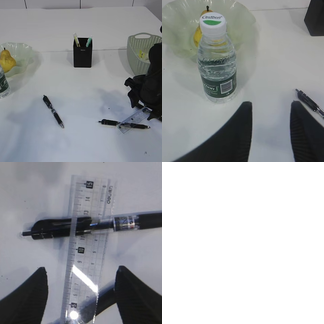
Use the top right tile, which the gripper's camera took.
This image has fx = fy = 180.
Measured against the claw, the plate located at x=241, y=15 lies left.
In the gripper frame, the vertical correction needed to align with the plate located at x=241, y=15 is 1.1 inches up.
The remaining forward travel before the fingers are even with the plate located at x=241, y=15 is 14.7 inches.
